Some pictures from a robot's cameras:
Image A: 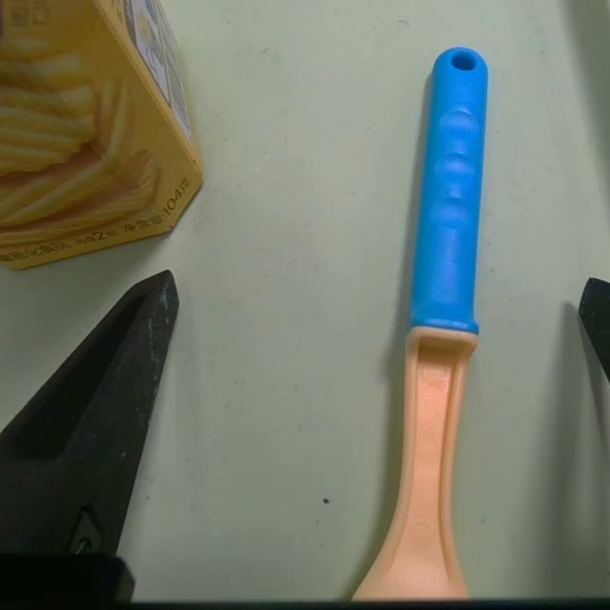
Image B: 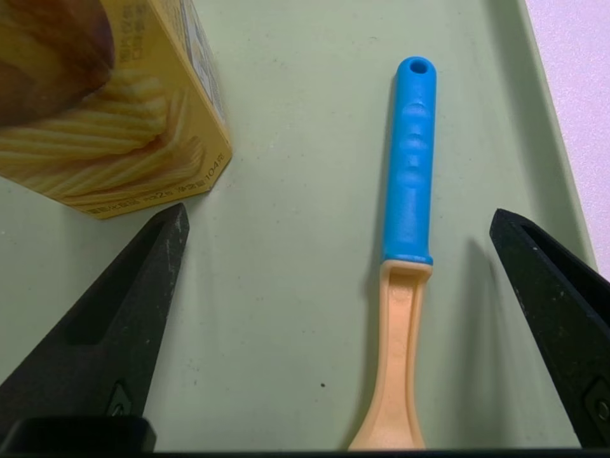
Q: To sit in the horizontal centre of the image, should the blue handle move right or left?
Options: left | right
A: left
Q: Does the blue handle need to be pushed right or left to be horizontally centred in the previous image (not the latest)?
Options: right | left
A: left
